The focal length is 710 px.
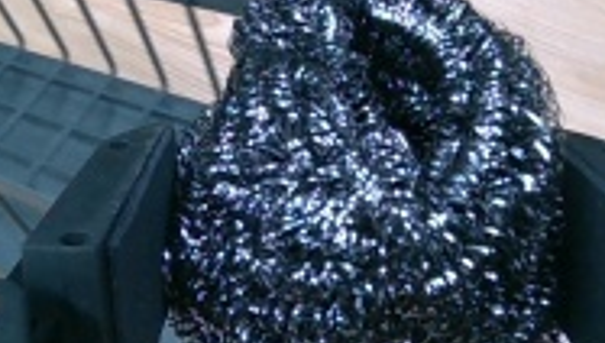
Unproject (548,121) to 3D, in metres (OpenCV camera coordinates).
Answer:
(0.031, -0.006, 0.089)

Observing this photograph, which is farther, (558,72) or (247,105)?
(558,72)

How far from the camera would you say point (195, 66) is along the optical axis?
35.9cm

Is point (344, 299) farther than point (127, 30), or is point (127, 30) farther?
point (127, 30)

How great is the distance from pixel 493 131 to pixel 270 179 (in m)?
0.028

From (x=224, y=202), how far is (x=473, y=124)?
3.2cm

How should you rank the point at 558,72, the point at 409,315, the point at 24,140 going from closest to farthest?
the point at 409,315 → the point at 24,140 → the point at 558,72

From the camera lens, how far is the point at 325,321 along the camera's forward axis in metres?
0.079

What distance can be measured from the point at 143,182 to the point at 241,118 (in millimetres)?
15

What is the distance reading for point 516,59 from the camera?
0.297 feet

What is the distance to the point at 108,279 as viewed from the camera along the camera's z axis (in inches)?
2.80

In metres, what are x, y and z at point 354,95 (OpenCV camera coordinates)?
(0.007, -0.010, 0.090)

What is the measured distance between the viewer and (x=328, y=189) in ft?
0.271

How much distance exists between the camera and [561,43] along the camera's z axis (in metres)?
0.332

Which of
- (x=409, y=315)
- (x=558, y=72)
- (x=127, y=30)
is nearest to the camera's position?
(x=409, y=315)

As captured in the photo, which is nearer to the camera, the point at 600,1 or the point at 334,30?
the point at 334,30

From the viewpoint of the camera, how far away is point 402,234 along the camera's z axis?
0.079 m

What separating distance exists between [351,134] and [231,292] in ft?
0.079

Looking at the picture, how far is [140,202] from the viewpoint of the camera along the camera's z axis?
0.081 m

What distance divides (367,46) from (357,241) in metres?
0.028

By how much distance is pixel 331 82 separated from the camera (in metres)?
0.090

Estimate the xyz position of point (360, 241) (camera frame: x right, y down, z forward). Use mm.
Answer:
(7, 8, 79)
